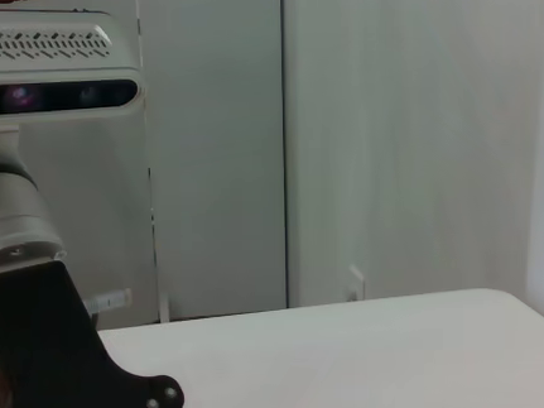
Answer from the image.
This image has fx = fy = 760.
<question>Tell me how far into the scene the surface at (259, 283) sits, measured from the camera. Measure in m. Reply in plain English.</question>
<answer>Depth: 2.23 m.</answer>
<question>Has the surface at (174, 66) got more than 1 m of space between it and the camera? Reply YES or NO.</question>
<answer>YES</answer>
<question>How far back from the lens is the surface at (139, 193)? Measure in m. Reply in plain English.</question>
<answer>The surface at (139, 193) sits about 2.14 m away.</answer>
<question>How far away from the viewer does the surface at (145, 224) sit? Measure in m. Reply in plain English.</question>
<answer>I'd estimate 2.17 m.</answer>
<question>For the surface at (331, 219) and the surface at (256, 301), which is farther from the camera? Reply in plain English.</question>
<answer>The surface at (256, 301) is further.</answer>
